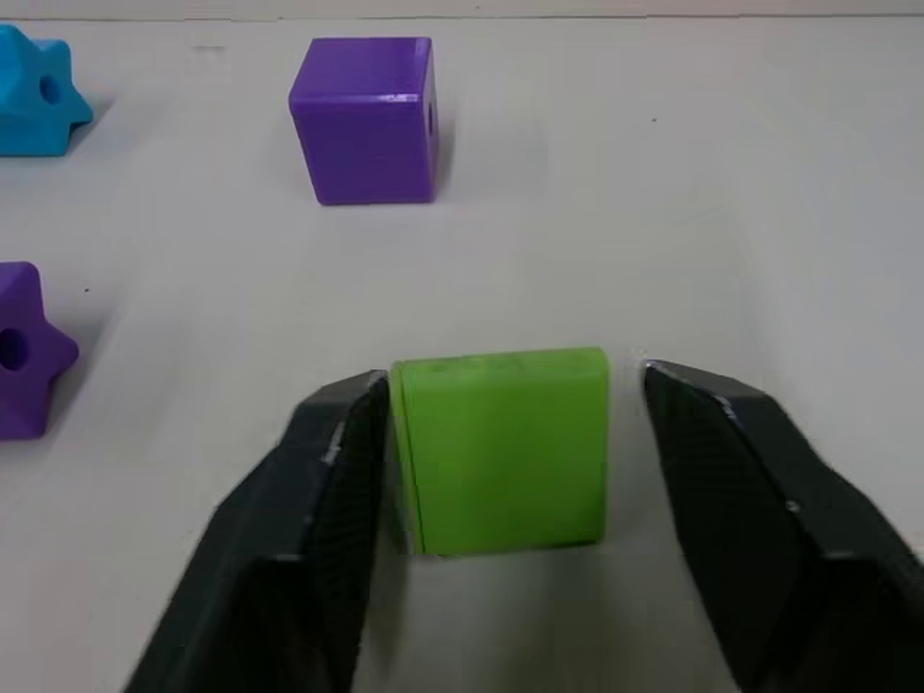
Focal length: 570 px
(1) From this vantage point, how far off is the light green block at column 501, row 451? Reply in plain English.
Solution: The range from the camera to the light green block at column 501, row 451 is 0.08 metres.
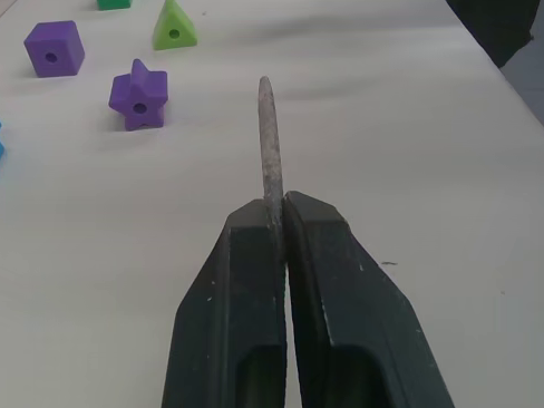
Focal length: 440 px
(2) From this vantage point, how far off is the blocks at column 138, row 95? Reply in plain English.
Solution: The range from the camera to the blocks at column 138, row 95 is 0.24 metres.
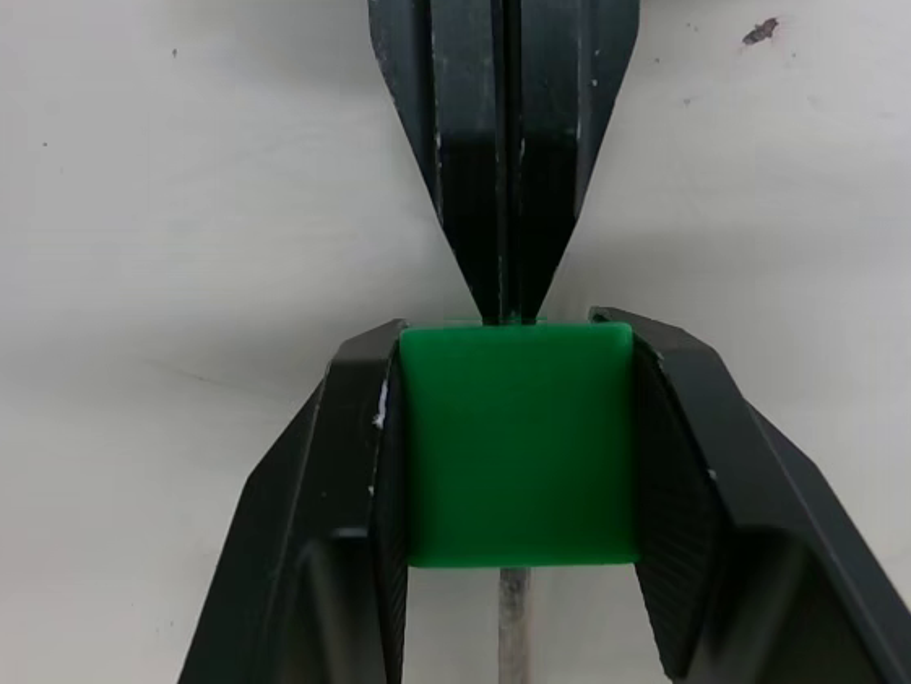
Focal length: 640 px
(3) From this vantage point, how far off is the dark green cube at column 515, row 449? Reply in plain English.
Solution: The range from the camera to the dark green cube at column 515, row 449 is 0.08 metres.
